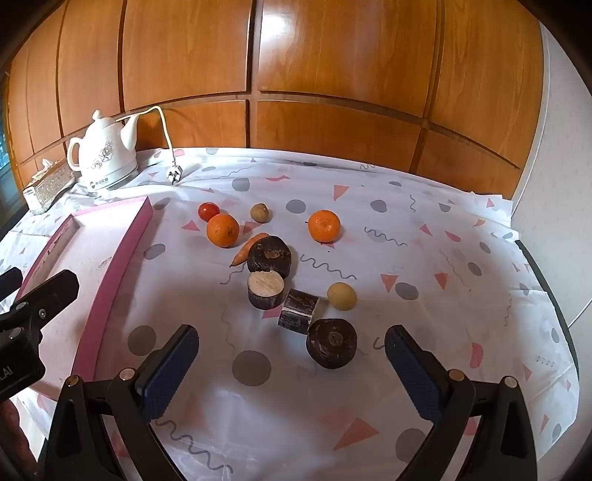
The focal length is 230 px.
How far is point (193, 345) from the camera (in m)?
0.097
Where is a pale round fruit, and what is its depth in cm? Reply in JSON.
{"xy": [342, 296], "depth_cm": 20.5}
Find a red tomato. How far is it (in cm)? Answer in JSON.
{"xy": [208, 209], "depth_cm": 28.8}
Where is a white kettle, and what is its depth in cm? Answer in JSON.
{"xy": [118, 149], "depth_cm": 34.6}
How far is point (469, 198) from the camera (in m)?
0.410
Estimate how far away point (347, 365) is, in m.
0.170
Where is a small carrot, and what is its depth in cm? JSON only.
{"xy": [241, 258], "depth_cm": 24.8}
